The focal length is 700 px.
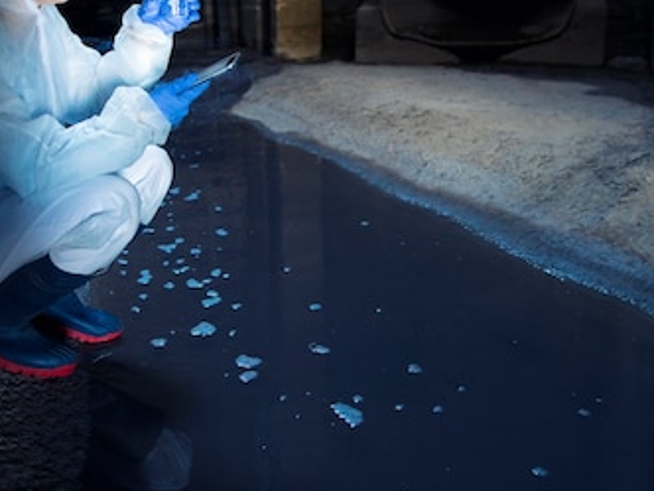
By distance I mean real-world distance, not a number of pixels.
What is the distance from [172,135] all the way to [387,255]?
261 centimetres

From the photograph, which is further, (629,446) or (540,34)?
(540,34)

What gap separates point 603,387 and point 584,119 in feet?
8.19

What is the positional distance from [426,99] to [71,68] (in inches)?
126

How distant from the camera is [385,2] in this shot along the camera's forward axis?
6776mm

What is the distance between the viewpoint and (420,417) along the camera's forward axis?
167 centimetres

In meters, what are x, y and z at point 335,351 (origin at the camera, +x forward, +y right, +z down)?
(1.96, 0.02, 0.29)

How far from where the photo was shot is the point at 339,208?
10.4 ft

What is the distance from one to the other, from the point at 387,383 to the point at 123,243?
0.75 m

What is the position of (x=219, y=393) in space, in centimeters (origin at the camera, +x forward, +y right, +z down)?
(175, -27, 37)

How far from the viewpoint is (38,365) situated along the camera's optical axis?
173 centimetres

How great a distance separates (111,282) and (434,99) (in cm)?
290

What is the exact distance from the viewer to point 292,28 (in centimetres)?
736

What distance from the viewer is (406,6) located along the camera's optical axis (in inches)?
269

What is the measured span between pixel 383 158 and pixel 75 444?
2.70m

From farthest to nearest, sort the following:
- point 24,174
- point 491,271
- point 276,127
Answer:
point 276,127, point 491,271, point 24,174

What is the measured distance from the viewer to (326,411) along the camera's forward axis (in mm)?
1683

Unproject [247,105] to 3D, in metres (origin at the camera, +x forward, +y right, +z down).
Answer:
(5.69, -0.66, -1.15)

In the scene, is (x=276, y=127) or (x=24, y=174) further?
(x=276, y=127)

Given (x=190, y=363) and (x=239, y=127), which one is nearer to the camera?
(x=190, y=363)

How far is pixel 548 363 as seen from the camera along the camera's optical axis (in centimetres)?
191

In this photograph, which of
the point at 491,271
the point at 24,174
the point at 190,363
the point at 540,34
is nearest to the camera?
the point at 24,174

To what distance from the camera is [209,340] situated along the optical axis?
2.01 metres
